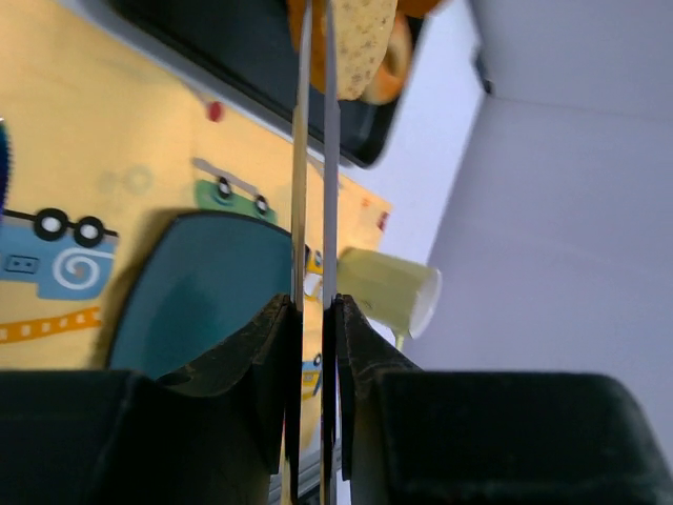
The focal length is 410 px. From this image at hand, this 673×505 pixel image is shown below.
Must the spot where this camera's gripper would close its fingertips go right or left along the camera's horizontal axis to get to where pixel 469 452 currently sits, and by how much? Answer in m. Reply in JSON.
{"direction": "right", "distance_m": 0.016}

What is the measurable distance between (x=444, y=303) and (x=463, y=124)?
0.34 metres

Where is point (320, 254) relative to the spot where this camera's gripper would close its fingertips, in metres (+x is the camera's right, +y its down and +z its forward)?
(-0.004, -0.019, 0.302)

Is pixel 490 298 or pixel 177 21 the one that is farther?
pixel 490 298

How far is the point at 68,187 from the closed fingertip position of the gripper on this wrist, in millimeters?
164

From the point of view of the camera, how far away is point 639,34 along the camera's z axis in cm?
53.8

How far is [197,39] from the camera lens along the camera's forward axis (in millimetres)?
258

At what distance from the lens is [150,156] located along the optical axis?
25.8 cm

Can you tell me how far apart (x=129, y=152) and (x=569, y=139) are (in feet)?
2.51

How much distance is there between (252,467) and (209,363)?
25 millimetres

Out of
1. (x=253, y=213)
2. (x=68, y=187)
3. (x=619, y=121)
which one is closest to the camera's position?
(x=68, y=187)

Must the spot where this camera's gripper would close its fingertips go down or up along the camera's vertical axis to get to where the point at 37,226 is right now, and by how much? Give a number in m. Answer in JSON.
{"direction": "up", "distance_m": 0.033}

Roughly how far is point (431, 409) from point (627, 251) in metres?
0.82

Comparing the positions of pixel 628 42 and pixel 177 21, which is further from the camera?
pixel 628 42

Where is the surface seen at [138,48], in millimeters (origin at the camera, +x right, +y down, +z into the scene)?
(-108, -118, 231)

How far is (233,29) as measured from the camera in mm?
280

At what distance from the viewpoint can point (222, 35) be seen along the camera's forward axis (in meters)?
0.27

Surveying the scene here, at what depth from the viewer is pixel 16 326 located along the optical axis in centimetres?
22.2

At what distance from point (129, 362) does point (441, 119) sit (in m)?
0.55

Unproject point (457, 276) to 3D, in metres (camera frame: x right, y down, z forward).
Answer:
(0.258, 0.039, 0.822)

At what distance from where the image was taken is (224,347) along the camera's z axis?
0.09 metres

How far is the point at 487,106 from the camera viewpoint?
0.82 metres

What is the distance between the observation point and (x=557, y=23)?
57.5cm

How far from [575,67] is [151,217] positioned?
2.268 ft

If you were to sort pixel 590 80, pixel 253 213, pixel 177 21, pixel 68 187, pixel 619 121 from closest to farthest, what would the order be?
pixel 68 187, pixel 177 21, pixel 253 213, pixel 590 80, pixel 619 121

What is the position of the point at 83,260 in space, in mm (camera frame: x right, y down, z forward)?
(-145, 2, 242)

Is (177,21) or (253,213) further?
(253,213)
